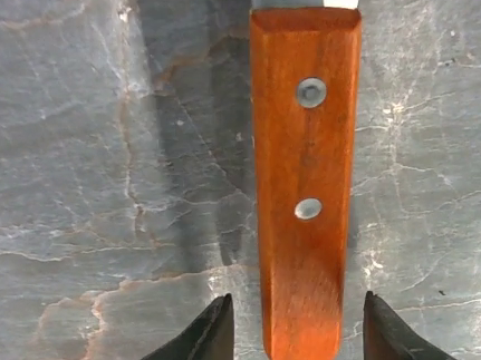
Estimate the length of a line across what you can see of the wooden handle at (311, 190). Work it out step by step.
Real size ~ 2.1 cm
Edge pixels: (257, 190), (349, 190)
Apparent size = 349 - 257 = 92 px
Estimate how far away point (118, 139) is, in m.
0.121
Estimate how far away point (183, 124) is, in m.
0.119
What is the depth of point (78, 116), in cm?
11.6
